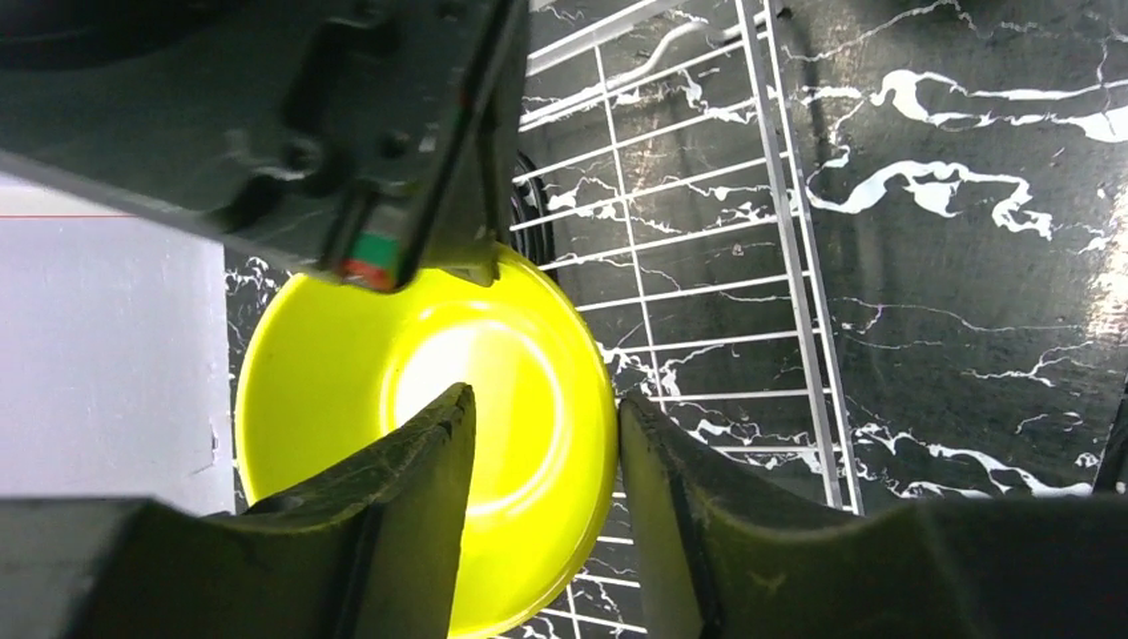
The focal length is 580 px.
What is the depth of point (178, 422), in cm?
63.3
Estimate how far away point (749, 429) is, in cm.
31.7
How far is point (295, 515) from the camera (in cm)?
6.5
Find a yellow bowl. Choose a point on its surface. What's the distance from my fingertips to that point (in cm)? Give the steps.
Where the fingertips would meet: pixel (544, 393), depth ≈ 14.9 cm
Yellow bowl: pixel (358, 353), depth ≈ 18.6 cm
Ahead = object depth − fingertip depth = 18.6 − 14.9 = 3.7 cm
Right of the fingertips ≈ -6.1 cm
Down from the fingertips ≈ -0.9 cm
Distance = √(ahead² + right² + down²) = √(3.7² + (-6.1)² + (-0.9)²) = 7.2 cm
